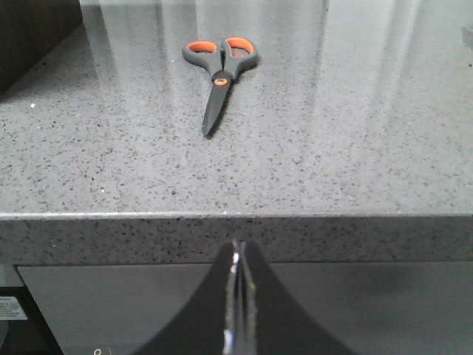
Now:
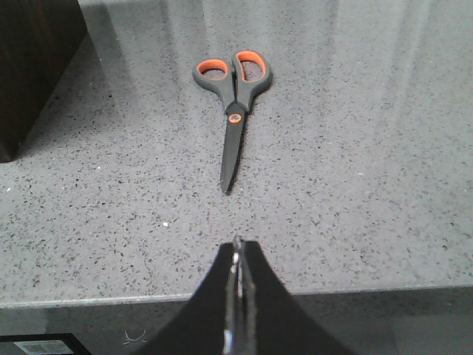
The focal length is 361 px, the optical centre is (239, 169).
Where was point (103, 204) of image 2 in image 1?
[79, 141]
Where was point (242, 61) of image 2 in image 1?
[231, 46]
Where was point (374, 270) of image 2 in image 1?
[354, 198]
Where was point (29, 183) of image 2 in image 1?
[4, 123]
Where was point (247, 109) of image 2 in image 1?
[233, 77]
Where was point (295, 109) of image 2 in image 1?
[280, 82]
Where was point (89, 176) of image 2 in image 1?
[67, 120]
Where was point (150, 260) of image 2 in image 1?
[122, 184]
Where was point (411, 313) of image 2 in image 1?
[392, 250]
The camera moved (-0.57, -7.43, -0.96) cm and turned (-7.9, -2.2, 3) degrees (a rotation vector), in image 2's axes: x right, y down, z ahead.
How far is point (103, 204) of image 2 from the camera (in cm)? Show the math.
Match in image 1: (79, 141)
Lens distortion: small
Without the rotation = (79, 141) rotated by (7.9, 2.2, -3) degrees = (90, 99)
Parallax in y = 99 − 204 = -105 px
Pixels from centre = 99 − 169 = -70 px
Depth = (focal length × move down − pixels from centre × move ahead) / parallax = (361 × (-7.43) − (-70) × (-0.96)) / (-105) = (-2682.23 − 67.2) / (-105) = -2749.43 / (-105) = 26.2 cm
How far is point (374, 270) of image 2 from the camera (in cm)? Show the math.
Match in image 1: (354, 198)
Lens distortion: small
Without the rotation = (354, 198) rotated by (7.9, 2.2, -3) degrees = (369, 142)
Parallax in y = 142 − 270 = -128 px
Pixels from centre = 142 − 169 = -27 px
Depth = (focal length × move down − pixels from centre × move ahead) / parallax = (361 × (-7.43) − (-27) × (-0.96)) / (-128) = (-2682.23 − 25.92) / (-128) = -2708.15 / (-128) = 21.2 cm
